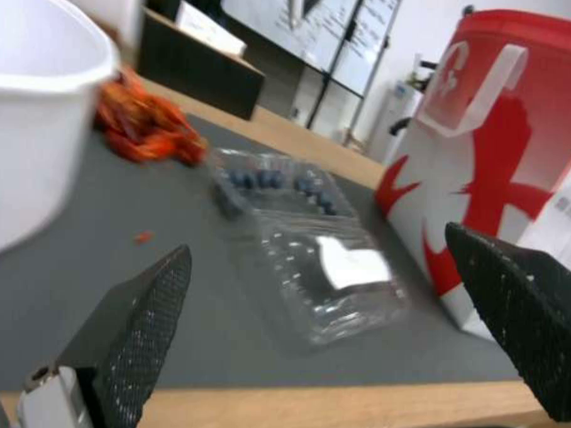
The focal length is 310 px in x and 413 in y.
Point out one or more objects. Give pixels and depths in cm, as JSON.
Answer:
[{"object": "takeout container", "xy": [284, 195], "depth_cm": 37.1}, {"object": "grey mat", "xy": [84, 265], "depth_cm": 19.9}]

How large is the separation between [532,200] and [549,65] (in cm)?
12.2

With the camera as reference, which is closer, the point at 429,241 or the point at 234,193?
the point at 234,193

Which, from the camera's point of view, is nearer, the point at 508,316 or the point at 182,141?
the point at 508,316

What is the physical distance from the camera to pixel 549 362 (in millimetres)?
72

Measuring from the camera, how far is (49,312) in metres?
0.168

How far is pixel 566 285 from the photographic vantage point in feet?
0.250

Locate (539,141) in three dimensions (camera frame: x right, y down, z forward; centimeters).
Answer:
(30.2, -6.5, 35.6)

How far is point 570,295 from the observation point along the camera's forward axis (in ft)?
0.240

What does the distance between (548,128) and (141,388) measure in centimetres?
44.9

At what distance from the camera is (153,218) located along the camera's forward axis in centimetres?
25.5

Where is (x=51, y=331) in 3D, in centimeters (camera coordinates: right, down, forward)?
(-12.4, 4.7, 16.1)

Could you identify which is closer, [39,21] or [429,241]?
[39,21]

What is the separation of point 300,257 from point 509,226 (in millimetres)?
280

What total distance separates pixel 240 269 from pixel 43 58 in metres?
0.231

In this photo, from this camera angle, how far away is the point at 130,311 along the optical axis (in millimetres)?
82

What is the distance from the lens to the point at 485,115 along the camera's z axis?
42.5cm

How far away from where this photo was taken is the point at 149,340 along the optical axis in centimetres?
8.9
